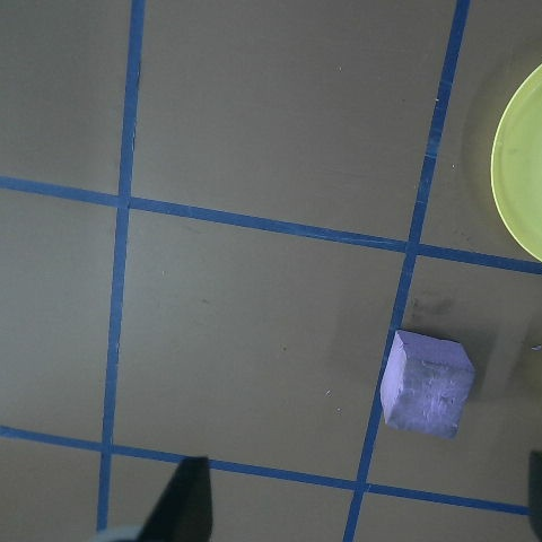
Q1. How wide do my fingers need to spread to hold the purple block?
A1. 7.4 centimetres

